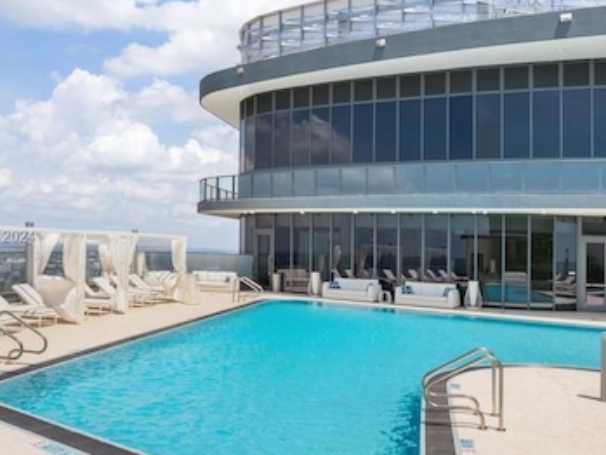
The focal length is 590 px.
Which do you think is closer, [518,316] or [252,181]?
[518,316]

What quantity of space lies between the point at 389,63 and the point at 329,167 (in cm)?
454

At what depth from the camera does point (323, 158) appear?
24043 millimetres

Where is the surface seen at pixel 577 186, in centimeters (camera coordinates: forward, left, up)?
(1700, -834, 125)

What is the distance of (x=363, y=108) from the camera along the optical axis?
902 inches

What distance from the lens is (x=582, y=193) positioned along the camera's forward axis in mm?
16873

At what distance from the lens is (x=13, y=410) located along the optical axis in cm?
790

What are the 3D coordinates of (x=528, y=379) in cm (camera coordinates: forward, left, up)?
(938, -377, -254)

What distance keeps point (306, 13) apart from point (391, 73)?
5.16m

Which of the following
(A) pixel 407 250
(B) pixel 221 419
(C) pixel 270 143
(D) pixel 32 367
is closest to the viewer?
(B) pixel 221 419

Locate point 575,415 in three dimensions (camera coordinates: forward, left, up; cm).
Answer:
(727, -357, -247)

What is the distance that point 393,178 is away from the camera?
66.7 feet

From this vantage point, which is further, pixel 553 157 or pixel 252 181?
pixel 252 181

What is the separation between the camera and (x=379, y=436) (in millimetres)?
7239

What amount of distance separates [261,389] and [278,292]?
1500 cm

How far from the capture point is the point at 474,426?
6.96m

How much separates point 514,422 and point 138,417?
196 inches

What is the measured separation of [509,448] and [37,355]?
9169 mm

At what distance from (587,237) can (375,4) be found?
38.5 feet

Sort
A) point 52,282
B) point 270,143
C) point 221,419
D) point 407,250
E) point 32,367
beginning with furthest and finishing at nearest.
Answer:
point 270,143 → point 407,250 → point 52,282 → point 32,367 → point 221,419

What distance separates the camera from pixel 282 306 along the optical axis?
20928 mm

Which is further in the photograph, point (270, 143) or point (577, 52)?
point (270, 143)

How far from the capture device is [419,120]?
2157cm
